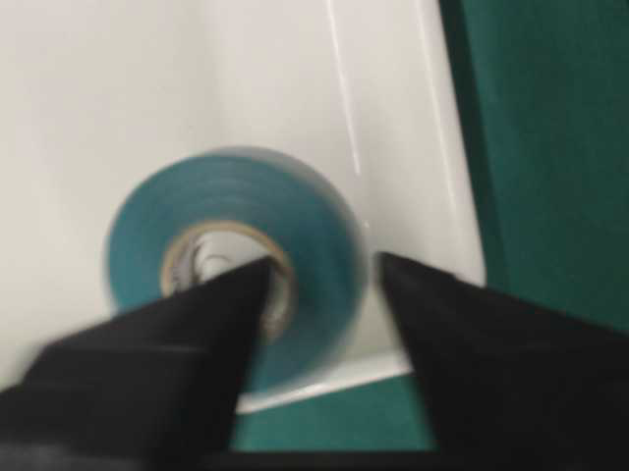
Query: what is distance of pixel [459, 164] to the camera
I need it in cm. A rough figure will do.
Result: roughly 23 centimeters
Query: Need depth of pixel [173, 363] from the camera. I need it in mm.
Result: roughly 84 millimeters
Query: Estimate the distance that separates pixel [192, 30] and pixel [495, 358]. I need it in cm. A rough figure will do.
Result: roughly 19 centimeters
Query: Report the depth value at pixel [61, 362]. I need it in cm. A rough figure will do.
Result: roughly 8 centimeters
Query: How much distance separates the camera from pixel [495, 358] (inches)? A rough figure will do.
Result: roughly 3 inches
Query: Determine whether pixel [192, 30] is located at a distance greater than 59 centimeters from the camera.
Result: no
